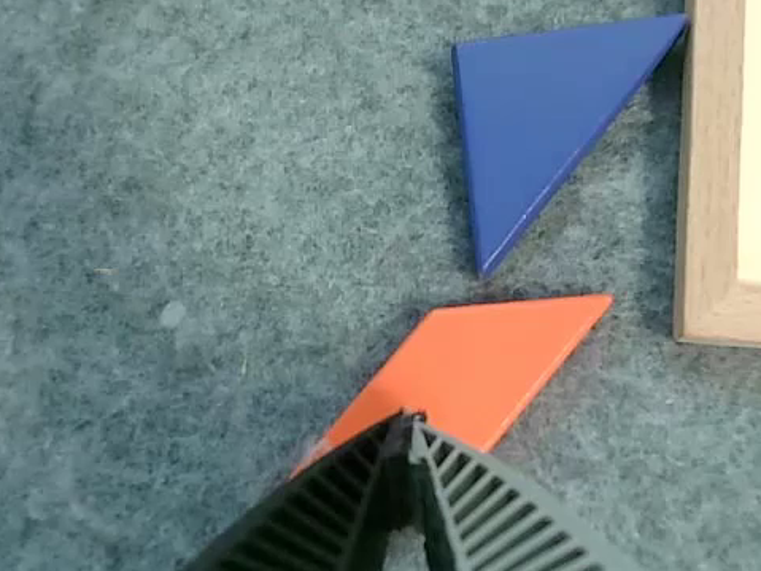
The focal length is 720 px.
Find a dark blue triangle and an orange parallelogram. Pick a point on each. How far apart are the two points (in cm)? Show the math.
Dark blue triangle: at (552, 105), depth ≈ 13.9 cm
Orange parallelogram: at (472, 371), depth ≈ 13.1 cm
Difference across the image ≈ 5.3 cm
Depth difference = 13.9 - 13.1 = 0.8 cm
Straight-line distance = √(difference across the image² + depth difference²) = √(5.3² + 0.8²) = 5.4 cm
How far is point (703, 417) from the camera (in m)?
0.135
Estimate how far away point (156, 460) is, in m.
0.144
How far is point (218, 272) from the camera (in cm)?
14.9
